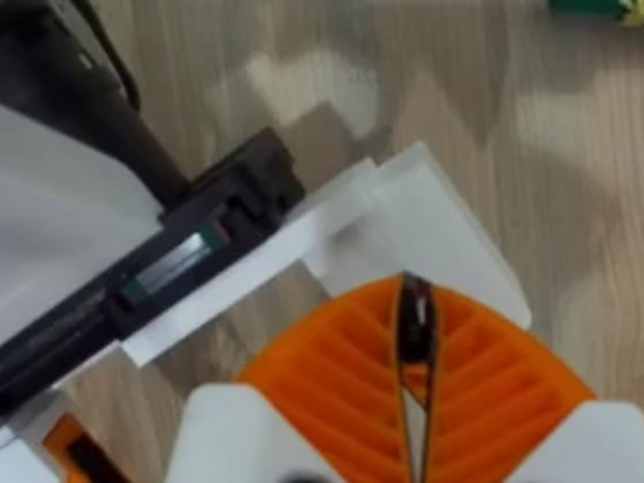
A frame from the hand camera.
What is the distance between the camera and point column 631, row 189? A rough figure will do.
Answer:
382 mm
Work out how far point column 180, row 49 is from point column 569, row 267. A rough figure will do.
Answer:
206 mm
If I'm looking through this camera, how far away is point column 569, row 267? A rough figure will do.
Answer:
394 mm
In three-dimensional space, how far apart are point column 539, row 263 and point column 217, row 451? A rough figure will do.
Answer:
276 mm
Tell me the distance from the viewpoint to point column 449, row 24. A rough figure will do.
Answer:
373 mm
how far away is point column 180, row 49 from the camera in this shot
A rough figure will do.
Answer:
389 mm
